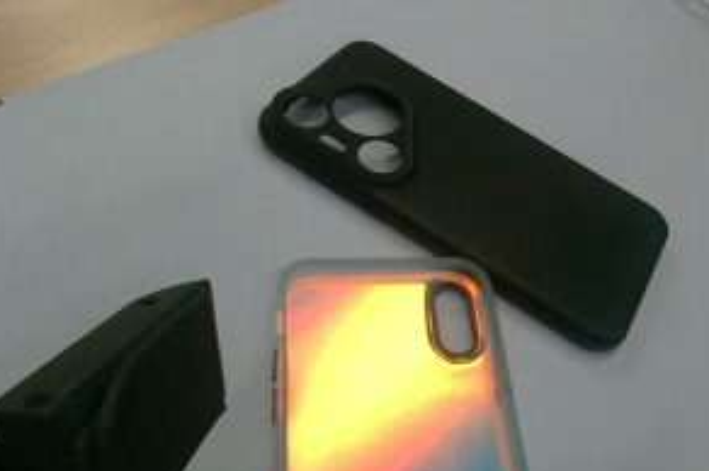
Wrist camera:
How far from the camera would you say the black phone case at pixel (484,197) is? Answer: 209 millimeters.
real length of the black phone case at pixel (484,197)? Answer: It comes to about 162 millimeters.
